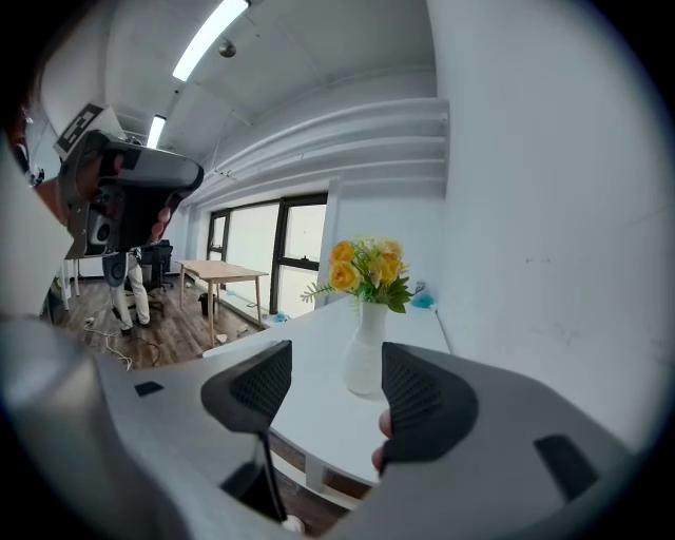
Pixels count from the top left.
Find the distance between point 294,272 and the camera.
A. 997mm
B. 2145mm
B

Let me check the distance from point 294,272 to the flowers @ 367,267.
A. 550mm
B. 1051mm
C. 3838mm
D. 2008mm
D

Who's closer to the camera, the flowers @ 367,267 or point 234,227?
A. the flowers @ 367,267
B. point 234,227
A

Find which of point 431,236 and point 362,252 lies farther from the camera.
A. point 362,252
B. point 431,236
B

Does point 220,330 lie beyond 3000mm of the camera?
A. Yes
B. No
B

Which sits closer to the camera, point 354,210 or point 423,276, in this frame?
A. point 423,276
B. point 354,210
A

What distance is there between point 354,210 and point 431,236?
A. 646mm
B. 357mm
A

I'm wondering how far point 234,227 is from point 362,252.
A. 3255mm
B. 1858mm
A

